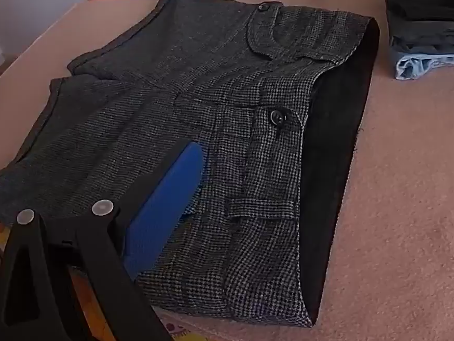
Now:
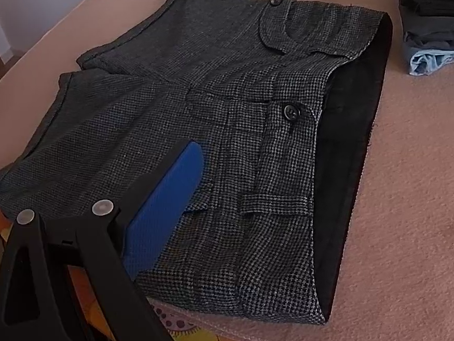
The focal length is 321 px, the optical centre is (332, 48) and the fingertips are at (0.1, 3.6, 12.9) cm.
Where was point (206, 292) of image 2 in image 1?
[194, 295]
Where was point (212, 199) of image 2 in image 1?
[200, 203]
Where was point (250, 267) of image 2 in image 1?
[237, 270]
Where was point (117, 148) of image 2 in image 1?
[106, 154]
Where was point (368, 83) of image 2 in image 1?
[355, 88]
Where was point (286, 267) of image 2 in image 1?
[272, 270]
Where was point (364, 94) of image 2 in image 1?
[350, 99]
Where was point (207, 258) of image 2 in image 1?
[195, 261]
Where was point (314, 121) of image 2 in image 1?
[300, 126]
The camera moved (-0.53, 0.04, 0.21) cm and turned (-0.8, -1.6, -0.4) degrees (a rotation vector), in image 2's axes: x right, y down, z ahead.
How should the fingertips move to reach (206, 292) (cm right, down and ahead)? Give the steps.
Match in image 1: (194, 295)
Lens distortion: too large to triangulate
Depth ≈ 14.8 cm
Right of the camera ≈ -8.0 cm
Down from the camera ≈ 15.5 cm
Offset = (right, down, depth) - fingertips = (-8.0, 15.5, 14.8) - (0.1, 3.6, 12.9) = (-8.1, 11.9, 1.9) cm
Is that point where the fingertips would close? no
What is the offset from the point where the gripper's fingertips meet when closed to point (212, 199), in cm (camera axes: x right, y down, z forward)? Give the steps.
Match in image 1: (200, 203)
Lens distortion: too large to triangulate
Depth ≈ 22.3 cm
Right of the camera ≈ -9.5 cm
Down from the camera ≈ 12.0 cm
Offset = (right, down, depth) - fingertips = (-9.5, 12.0, 22.3) - (0.1, 3.6, 12.9) = (-9.6, 8.4, 9.4) cm
Is that point where the fingertips would close? no
